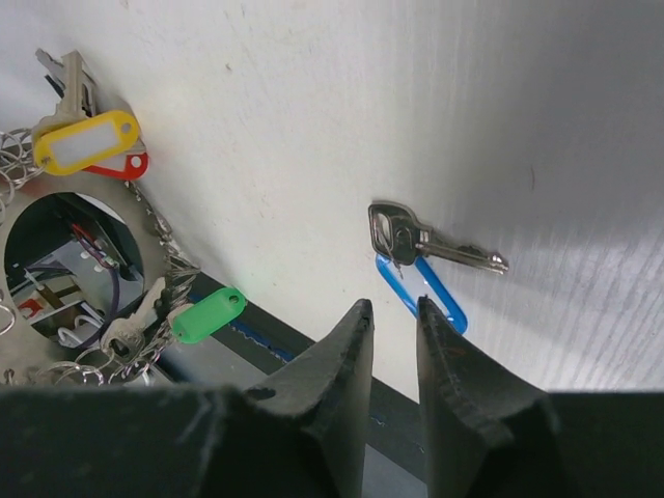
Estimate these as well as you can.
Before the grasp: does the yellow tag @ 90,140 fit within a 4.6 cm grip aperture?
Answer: yes
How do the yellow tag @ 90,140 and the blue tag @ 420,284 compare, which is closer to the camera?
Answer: blue tag
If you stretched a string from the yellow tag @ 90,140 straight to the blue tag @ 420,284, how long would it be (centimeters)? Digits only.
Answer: 17.5
